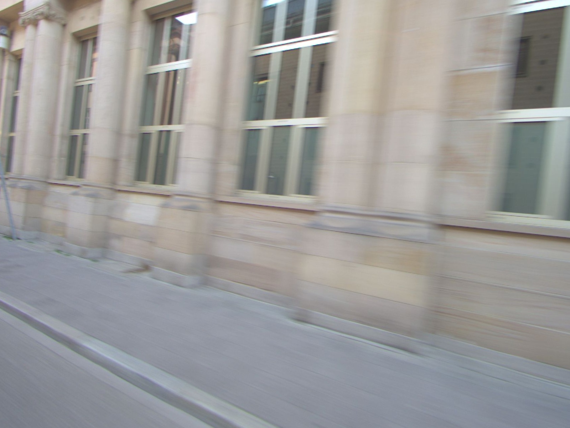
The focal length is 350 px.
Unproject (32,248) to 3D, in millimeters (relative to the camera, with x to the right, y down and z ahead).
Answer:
(-5940, 788, 8028)

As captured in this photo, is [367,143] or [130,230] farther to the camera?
[130,230]

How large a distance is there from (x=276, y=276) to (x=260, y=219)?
95 centimetres

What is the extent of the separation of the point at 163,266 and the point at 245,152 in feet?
8.16

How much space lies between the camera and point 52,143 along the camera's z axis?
940 cm

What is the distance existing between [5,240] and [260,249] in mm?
7519

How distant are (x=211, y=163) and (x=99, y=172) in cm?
311

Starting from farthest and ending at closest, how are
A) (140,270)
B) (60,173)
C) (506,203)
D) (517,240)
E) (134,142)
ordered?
(60,173), (134,142), (140,270), (506,203), (517,240)

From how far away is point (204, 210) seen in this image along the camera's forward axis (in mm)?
6091

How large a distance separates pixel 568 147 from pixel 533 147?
0.33 metres

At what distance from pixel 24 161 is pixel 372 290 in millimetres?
9817

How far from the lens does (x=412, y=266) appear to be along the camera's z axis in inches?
161

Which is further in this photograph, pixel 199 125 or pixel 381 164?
pixel 199 125

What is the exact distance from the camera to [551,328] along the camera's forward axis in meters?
3.77

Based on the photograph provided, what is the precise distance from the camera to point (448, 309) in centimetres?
422

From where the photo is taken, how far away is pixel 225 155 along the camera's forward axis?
251 inches

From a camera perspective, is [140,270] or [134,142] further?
[134,142]

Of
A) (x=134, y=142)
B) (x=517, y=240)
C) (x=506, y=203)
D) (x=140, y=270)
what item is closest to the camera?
(x=517, y=240)

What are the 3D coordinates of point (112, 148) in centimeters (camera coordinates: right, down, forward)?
(-385, -141, 775)

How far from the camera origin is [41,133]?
916cm

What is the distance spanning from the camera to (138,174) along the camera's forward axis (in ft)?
26.4

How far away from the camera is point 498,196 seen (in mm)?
4465

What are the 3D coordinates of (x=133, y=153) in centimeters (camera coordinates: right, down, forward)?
(-347, -133, 792)
